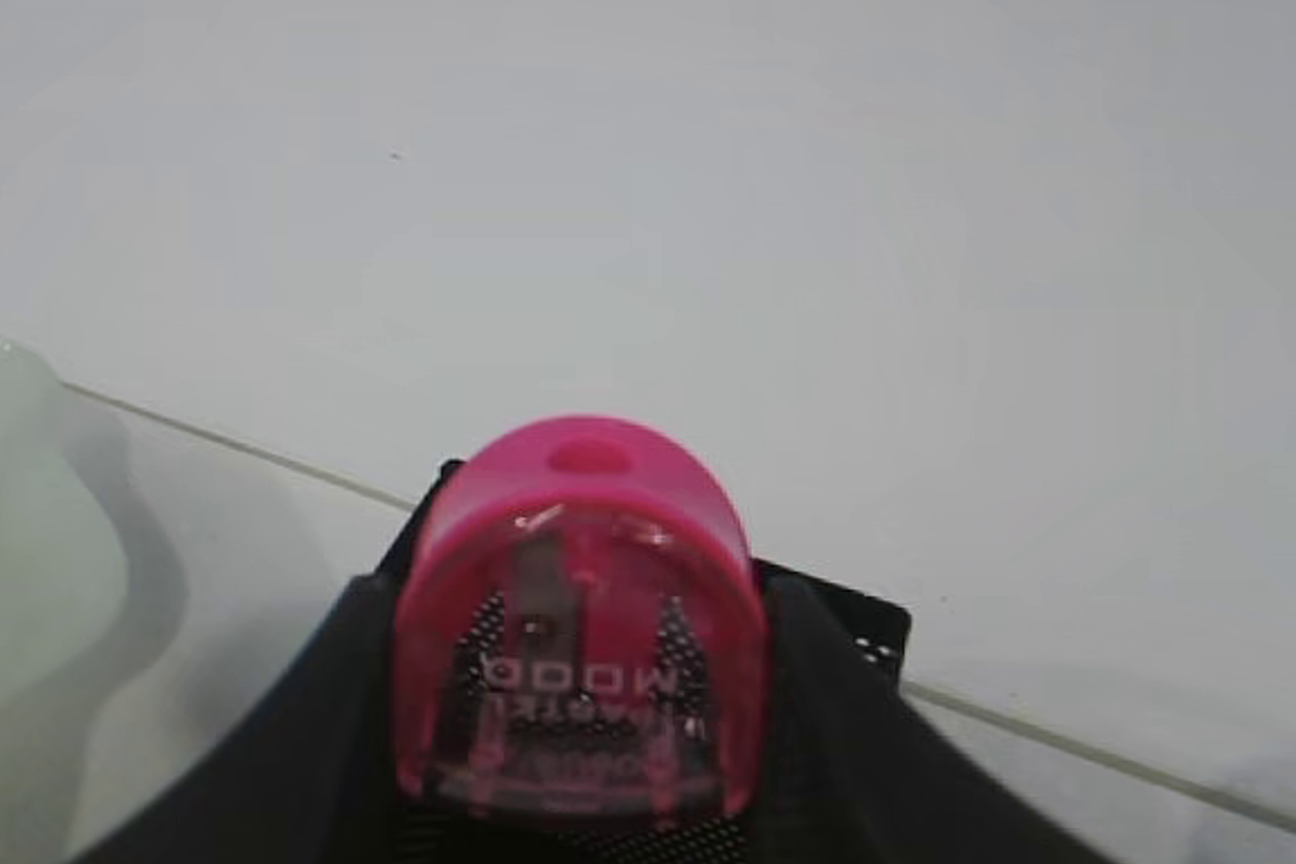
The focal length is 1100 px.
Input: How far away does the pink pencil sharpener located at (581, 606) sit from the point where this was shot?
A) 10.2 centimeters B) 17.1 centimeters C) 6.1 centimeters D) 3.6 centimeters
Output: A
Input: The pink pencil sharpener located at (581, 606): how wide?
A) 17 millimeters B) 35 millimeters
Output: B
